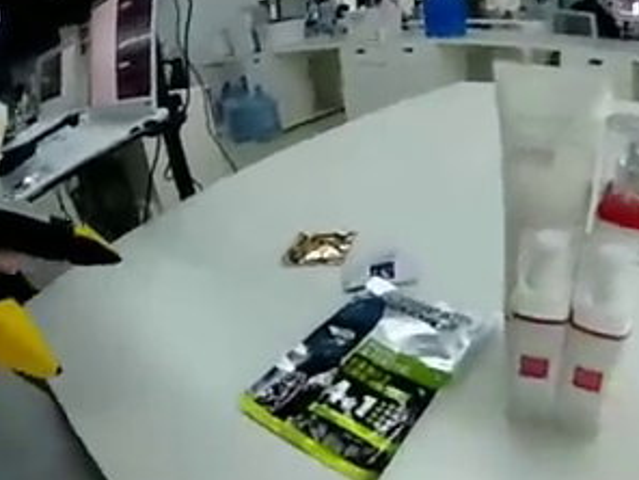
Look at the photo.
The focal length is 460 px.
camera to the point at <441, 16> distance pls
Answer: around 263.3 cm
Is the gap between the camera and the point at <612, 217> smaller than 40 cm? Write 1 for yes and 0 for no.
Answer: 1
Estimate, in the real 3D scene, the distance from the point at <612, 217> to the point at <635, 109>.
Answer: around 86.4 cm
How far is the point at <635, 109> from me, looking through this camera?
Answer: around 79.0 cm
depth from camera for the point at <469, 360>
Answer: around 27.8 cm
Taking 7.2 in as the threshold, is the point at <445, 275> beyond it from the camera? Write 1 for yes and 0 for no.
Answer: 1
